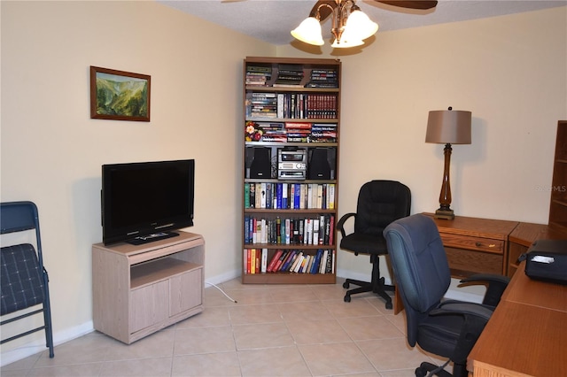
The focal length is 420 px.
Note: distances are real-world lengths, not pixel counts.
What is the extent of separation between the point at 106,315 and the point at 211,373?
3.00ft

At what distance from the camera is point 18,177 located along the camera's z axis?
8.42 feet

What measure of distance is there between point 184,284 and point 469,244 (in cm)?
221

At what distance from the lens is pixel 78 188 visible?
291cm

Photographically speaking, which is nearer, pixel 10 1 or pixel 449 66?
pixel 10 1

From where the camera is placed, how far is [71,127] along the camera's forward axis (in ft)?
9.28

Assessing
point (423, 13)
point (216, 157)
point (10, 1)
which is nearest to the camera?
point (10, 1)

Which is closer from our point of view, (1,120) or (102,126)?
(1,120)

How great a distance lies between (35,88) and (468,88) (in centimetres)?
337

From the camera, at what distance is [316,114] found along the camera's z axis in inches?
165

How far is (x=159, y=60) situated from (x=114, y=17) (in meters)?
0.47

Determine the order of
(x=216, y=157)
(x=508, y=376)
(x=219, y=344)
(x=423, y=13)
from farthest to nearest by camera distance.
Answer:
(x=216, y=157) > (x=423, y=13) > (x=219, y=344) > (x=508, y=376)

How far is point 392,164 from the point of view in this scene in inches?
163

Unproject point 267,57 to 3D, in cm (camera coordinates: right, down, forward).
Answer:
(-15, -122, 394)

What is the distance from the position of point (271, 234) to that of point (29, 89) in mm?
2448

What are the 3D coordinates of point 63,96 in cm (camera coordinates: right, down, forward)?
(-144, -60, 276)

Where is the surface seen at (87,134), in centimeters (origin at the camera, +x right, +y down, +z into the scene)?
(-137, -38, 293)

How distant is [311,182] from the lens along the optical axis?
13.9 ft

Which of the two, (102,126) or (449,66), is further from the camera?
(449,66)

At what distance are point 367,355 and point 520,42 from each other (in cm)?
279

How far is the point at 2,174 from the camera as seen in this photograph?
2498mm

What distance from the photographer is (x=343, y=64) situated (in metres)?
4.35

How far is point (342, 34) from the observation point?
2238 millimetres
